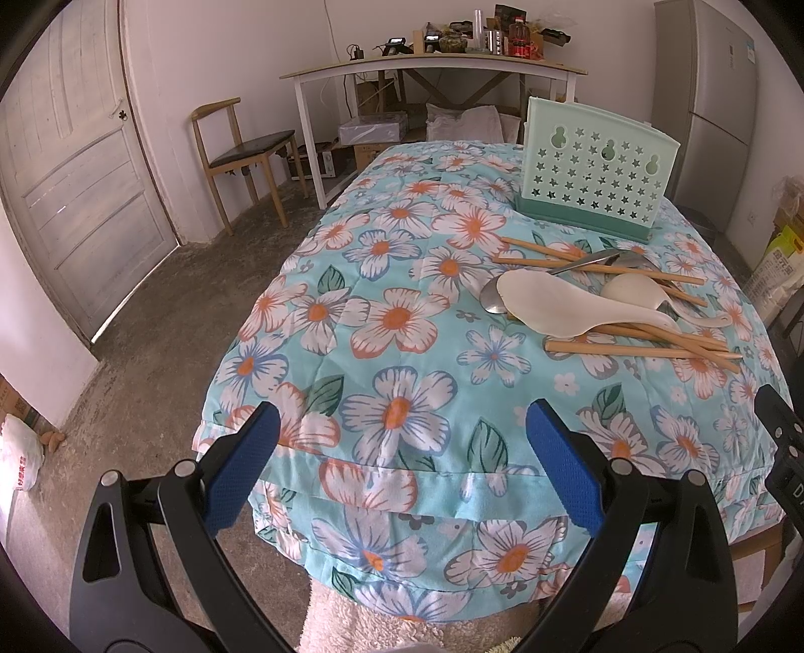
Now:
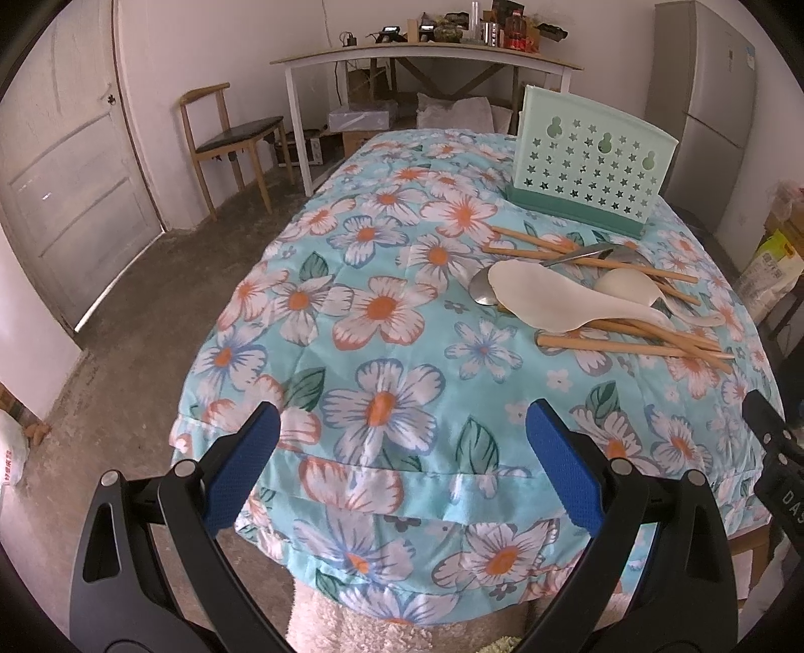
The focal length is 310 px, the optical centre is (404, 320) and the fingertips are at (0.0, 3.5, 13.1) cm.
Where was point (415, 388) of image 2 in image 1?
[429, 393]
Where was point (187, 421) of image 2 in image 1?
[211, 427]
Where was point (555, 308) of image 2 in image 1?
[561, 315]
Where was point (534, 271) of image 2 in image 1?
[542, 279]
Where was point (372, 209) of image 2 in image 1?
[385, 223]
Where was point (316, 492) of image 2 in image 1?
[335, 492]
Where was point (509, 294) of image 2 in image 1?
[517, 303]
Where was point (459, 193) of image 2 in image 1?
[469, 205]
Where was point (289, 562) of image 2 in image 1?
[307, 561]
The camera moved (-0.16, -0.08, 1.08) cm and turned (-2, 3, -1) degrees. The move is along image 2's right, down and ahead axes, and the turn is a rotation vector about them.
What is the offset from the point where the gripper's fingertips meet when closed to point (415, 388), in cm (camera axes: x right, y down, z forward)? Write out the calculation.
In image 1: (429, 393)
Lens distortion: small
Without the rotation = (429, 393) rotated by (2, -3, 1) degrees = (411, 382)
Shift in y = 382 - 388 = -6 px, too small to triangulate
Depth ≈ 17.0 cm
Right of the camera = (x - centre x) × depth / focal length = (415 - 404) × 17.0 / 310 = 0.6 cm
Down from the camera = (y - centre y) × depth / focal length = (388 - 320) × 17.0 / 310 = 3.7 cm
From the fingertips = (right, down, depth) - fingertips = (0.6, 3.7, 17.0) - (0.0, 3.5, 13.1) = (0.6, 0.2, 3.9) cm
If I closed now, would that point be between the fingertips? no
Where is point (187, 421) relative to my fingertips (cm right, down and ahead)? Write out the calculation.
In image 1: (211, 427)
Lens distortion: too large to triangulate
Depth ≈ 15.6 cm
Right of the camera ≈ -14.0 cm
Down from the camera ≈ 6.6 cm
From the fingertips = (right, down, depth) - fingertips = (-14.0, 6.6, 15.6) - (0.0, 3.5, 13.1) = (-14.0, 3.1, 2.5) cm
If I closed now, would that point be between the fingertips? no
